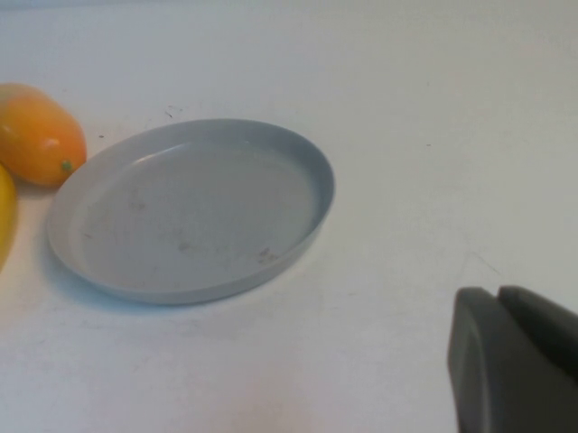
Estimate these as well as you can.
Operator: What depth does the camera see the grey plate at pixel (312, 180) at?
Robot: 40.0 cm
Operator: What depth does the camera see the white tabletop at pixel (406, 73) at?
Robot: 52.5 cm
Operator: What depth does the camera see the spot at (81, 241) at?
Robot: 37.4 cm
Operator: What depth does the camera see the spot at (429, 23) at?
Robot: 60.6 cm
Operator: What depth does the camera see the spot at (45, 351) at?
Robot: 31.0 cm
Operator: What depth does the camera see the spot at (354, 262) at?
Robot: 34.1 cm
